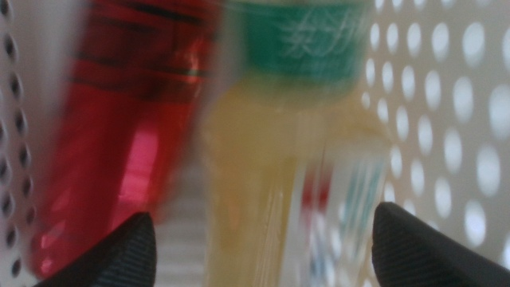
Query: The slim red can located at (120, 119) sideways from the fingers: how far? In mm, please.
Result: 75 millimetres left, approximately.
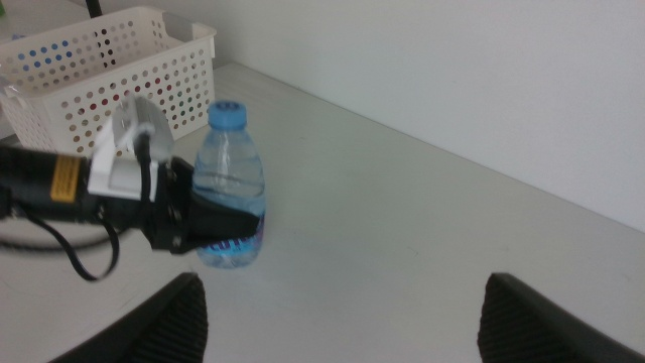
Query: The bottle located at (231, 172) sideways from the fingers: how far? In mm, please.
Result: 90 millimetres left, approximately.
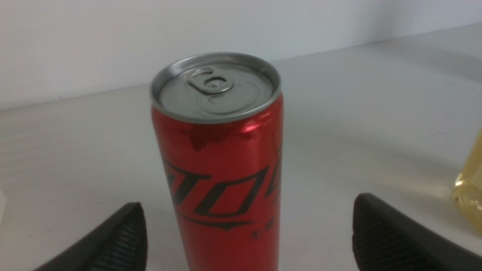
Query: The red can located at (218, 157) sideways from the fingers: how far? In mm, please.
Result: 13 millimetres left, approximately.
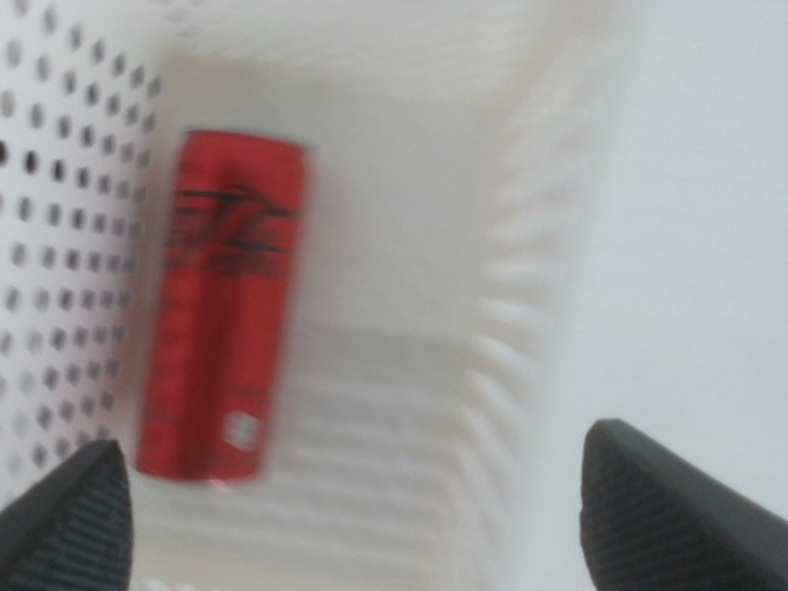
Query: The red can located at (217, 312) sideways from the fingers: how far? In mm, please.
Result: 49 millimetres left, approximately.
